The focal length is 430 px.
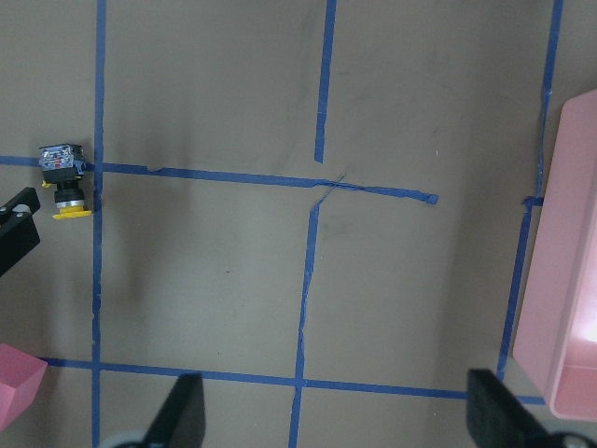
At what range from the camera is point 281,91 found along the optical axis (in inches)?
18.37

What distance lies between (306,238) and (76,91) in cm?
29.9

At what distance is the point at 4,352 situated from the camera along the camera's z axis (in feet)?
1.638

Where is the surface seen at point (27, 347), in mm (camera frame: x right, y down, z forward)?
(-328, 147, 520)

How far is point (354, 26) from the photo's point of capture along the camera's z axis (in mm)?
454

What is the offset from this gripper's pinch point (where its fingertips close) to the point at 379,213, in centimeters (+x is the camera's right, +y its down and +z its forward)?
(7.7, -7.2, 32.7)

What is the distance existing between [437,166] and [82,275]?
42.5cm

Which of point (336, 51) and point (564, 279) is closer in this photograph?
point (564, 279)

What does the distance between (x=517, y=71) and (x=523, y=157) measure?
92 millimetres

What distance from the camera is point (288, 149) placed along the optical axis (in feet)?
1.564

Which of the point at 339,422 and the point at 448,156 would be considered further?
the point at 339,422

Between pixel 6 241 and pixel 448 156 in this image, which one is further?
pixel 448 156

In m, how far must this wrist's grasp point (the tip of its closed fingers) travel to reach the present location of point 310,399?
0.397

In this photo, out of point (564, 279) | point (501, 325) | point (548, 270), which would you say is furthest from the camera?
point (501, 325)

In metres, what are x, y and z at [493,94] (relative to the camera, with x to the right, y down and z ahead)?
(0.208, -0.140, 0.464)

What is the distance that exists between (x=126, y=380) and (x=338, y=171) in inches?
14.10

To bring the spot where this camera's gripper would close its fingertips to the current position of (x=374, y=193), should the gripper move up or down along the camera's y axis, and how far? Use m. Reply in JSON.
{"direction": "up", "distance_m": 0.093}

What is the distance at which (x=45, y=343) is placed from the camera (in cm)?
51.9

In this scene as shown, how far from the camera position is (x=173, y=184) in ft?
1.591

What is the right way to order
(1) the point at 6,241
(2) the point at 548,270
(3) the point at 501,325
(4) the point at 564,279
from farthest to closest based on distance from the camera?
1. (3) the point at 501,325
2. (2) the point at 548,270
3. (4) the point at 564,279
4. (1) the point at 6,241

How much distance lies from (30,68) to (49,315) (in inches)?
11.04

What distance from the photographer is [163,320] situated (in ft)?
1.682

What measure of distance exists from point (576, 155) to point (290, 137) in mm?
288

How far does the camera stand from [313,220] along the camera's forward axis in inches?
19.28

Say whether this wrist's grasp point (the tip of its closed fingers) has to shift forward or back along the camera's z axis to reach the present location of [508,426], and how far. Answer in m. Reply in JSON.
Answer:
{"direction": "back", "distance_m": 0.045}

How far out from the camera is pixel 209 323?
51.2 centimetres

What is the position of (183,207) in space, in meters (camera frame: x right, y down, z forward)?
(-0.131, -0.020, 0.489)
